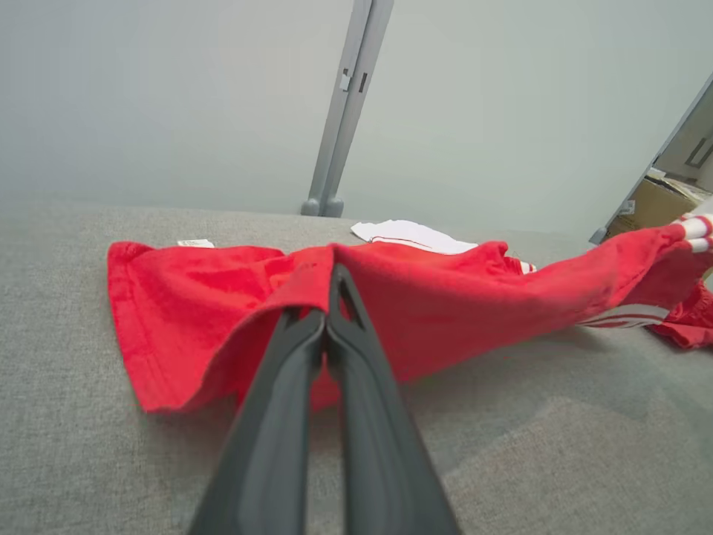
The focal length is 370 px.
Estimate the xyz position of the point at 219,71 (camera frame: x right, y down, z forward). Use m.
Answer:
(-0.199, -0.286, 0.501)

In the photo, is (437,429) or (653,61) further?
(653,61)

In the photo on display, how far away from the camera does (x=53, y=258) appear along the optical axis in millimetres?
236

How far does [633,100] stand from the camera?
0.848m

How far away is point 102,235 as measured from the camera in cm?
27.2

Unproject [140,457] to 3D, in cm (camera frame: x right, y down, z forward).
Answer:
(-10.1, 9.0, 15.9)

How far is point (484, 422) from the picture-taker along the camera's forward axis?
24.3 cm

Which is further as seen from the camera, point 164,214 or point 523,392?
point 164,214

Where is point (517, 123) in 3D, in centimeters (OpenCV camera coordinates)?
(33.3, -30.0, 79.2)

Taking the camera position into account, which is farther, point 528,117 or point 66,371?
point 528,117

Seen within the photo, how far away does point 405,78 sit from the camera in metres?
0.649

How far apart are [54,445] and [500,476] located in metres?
0.232

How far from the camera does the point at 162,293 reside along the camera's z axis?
22.6cm

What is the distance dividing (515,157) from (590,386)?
25.95 inches

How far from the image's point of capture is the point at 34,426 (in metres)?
0.152

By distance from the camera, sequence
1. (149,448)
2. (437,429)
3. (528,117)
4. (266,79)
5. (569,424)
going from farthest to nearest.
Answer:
1. (528,117)
2. (266,79)
3. (569,424)
4. (437,429)
5. (149,448)

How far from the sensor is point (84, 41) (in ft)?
1.309

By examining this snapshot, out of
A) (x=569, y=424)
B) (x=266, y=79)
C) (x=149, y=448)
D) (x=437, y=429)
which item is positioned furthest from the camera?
(x=266, y=79)

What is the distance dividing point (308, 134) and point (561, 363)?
20.05 inches

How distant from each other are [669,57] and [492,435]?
98.2 centimetres

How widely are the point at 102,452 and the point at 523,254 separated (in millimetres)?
472

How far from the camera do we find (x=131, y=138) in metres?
0.496

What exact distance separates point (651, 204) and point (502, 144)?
0.545 metres
